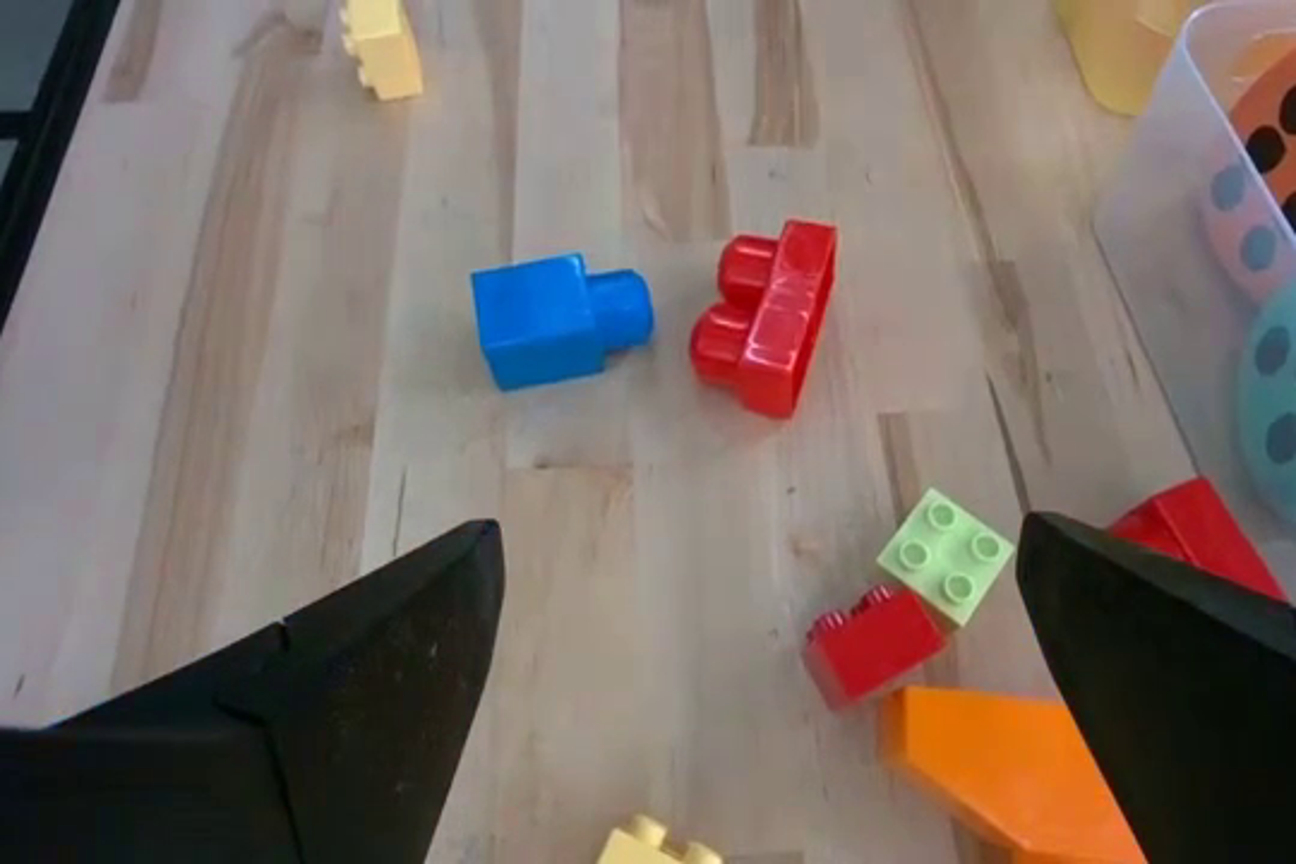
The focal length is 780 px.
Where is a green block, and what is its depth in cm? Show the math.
Pixel: (946, 553)
Endpoints: (903, 526), (989, 587)
Apparent size = sqrt((989 - 903)^2 + (587 - 526)^2) = 105 px
Physical size ≈ 3.1 cm
Depth = focal length * physical size / apparent size = 780 * 3.1 / 105 = 23.0 cm
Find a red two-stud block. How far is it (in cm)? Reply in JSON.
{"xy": [1182, 524], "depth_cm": 23.3}
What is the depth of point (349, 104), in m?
0.34
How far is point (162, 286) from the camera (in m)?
0.29
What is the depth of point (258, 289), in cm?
29.6
